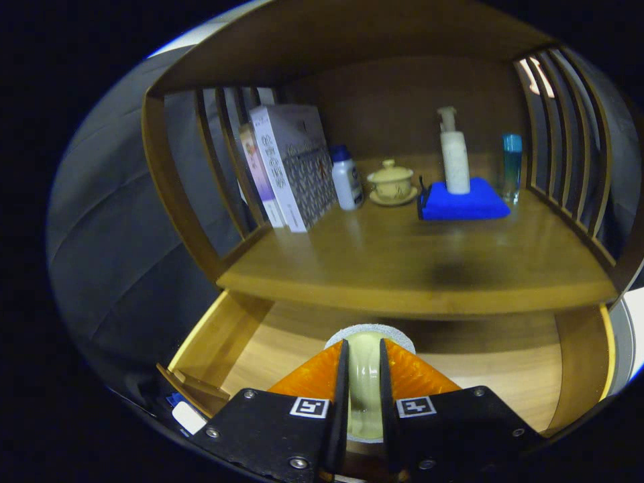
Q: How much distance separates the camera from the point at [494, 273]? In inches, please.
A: 6.7 in.
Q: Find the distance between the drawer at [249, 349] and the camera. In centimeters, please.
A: 31.4 cm.
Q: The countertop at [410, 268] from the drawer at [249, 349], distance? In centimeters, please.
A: 29.5 cm.
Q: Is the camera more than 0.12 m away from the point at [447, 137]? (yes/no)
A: Yes.
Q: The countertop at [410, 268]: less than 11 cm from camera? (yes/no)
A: No.
